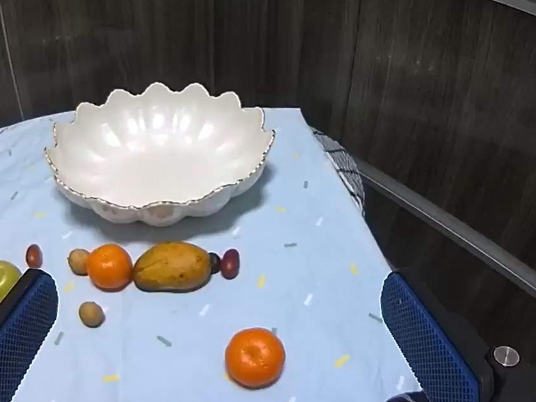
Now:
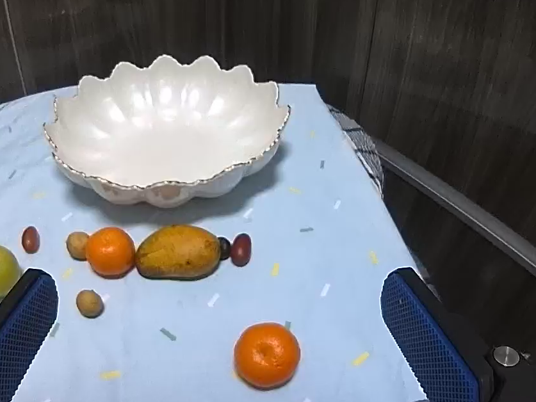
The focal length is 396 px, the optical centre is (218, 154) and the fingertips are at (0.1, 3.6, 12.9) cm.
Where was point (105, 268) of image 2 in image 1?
[105, 282]
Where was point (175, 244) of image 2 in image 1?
[169, 258]
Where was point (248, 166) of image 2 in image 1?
[235, 187]
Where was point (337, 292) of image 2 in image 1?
[320, 300]
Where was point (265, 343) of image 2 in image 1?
[252, 345]
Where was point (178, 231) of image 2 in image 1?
[172, 247]
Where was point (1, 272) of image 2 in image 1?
[8, 285]
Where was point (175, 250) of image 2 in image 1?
[169, 264]
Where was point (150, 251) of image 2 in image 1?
[146, 265]
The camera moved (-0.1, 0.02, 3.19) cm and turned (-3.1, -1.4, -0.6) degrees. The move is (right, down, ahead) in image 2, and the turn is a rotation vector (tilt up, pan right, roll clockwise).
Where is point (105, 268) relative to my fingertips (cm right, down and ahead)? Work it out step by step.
Match in image 1: (105, 282)
Lens distortion: too large to triangulate
Depth by eye: about 33.1 cm
Right of the camera: about -10.0 cm
Down from the camera: about 10.1 cm
Offset = (right, down, depth) - fingertips = (-10.0, 10.1, 33.1) - (0.1, 3.6, 12.9) = (-10.1, 6.5, 20.2) cm
Is that point where the fingertips would close? no
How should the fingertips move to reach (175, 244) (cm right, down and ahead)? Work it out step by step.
Match in image 1: (169, 258)
Lens distortion: small
Without the rotation = (169, 258) rotated by (3.1, 1.4, 0.6) degrees = (178, 235)
Disparity in y = 235 - 244 = -9 px, too small to triangulate
Depth by eye: about 33.4 cm
Right of the camera = (x - centre x) * depth / focal length = (175 - 218) * 33.4 / 396 = -3.6 cm
Down from the camera = (y - centre y) * depth / focal length = (244 - 154) * 33.4 / 396 = 7.6 cm
Offset = (right, down, depth) - fingertips = (-3.6, 7.6, 33.4) - (0.1, 3.6, 12.9) = (-3.7, 4.0, 20.5) cm
Is that point where the fingertips would close? no
